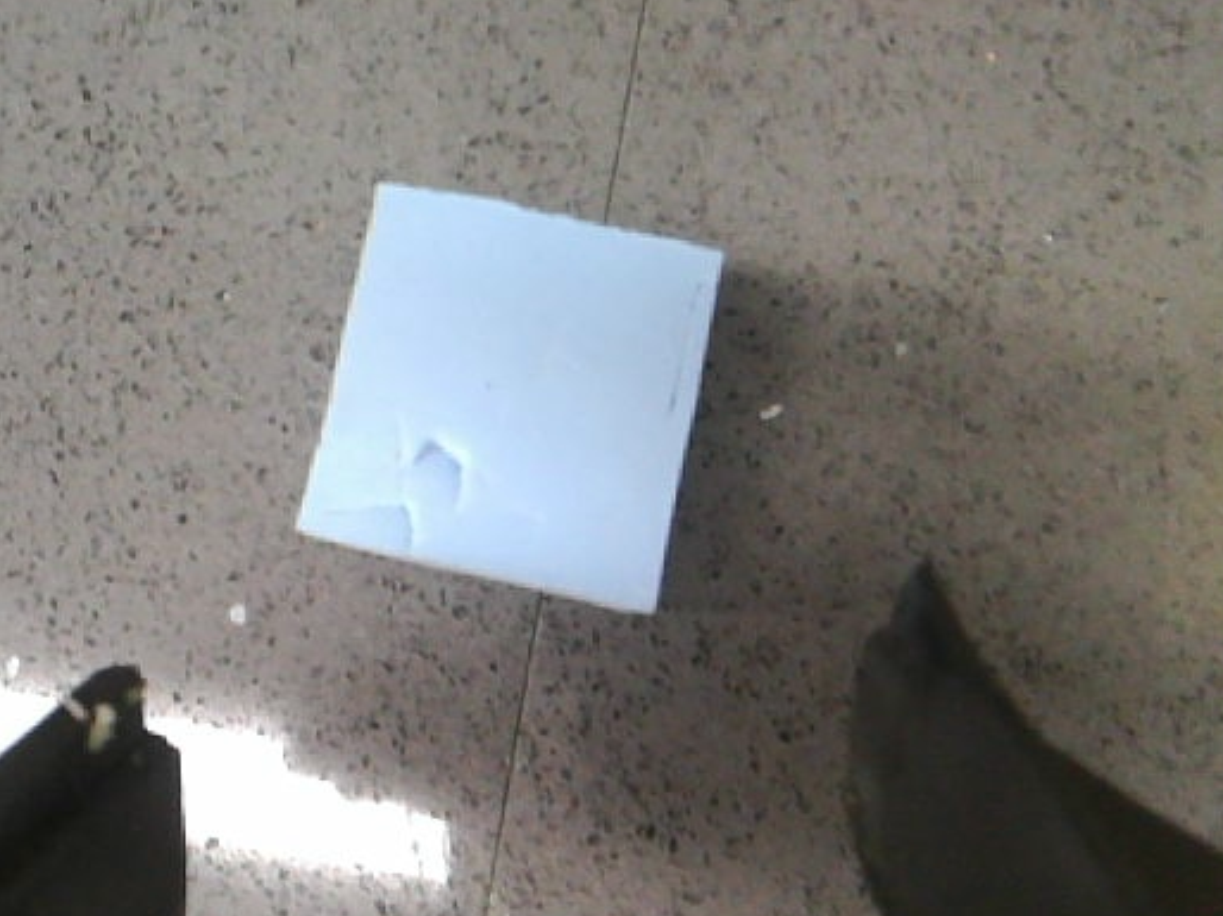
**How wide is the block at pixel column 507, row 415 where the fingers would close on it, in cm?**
5.9 centimeters

